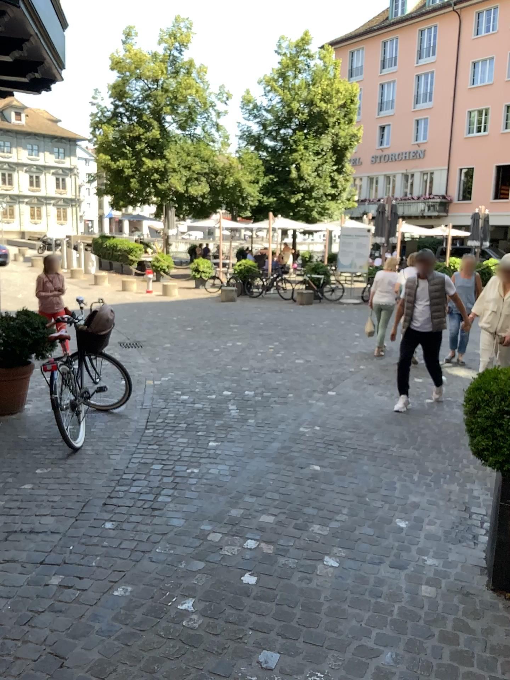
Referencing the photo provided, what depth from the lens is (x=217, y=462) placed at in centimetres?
445

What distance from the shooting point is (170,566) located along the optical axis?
297cm

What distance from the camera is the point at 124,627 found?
8.14 ft

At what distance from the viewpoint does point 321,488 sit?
4.00 metres

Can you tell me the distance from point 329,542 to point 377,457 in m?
1.51

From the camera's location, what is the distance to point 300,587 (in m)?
2.81

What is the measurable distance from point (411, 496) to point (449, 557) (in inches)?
31.5

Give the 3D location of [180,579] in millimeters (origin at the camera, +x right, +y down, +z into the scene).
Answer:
(-377, 1206, 2857)

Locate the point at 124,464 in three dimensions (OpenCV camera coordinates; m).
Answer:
(-1.00, 0.96, 4.34)

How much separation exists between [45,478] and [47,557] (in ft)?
3.68

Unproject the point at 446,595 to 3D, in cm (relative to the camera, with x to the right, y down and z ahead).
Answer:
(92, 124, 276)

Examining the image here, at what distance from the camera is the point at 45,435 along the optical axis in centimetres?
493

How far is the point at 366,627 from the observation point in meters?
2.52

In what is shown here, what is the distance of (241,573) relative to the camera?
291 centimetres

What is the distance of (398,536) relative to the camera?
3.34 meters
